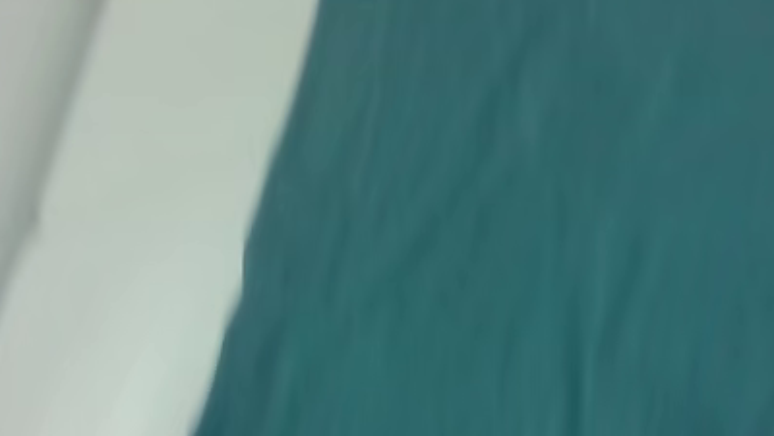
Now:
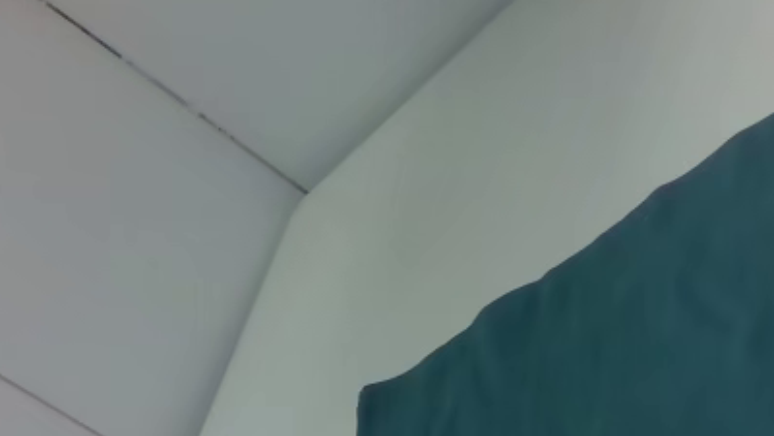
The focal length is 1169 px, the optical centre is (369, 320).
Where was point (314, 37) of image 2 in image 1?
out of view
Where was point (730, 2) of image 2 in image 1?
out of view
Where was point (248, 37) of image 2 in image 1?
out of view
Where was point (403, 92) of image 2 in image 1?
out of view
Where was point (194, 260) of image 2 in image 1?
out of view
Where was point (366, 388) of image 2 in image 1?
out of view
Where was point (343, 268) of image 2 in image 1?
out of view
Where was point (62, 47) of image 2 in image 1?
out of view
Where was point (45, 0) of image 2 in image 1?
out of view
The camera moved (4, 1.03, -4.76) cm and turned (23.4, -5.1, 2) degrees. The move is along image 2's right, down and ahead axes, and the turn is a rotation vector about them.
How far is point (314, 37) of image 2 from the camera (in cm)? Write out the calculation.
In image 1: out of view, so can't triangulate
Depth ≈ 115.4 cm
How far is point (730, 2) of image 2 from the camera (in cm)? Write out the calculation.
In image 1: out of view, so can't triangulate
Depth ≈ 69.1 cm
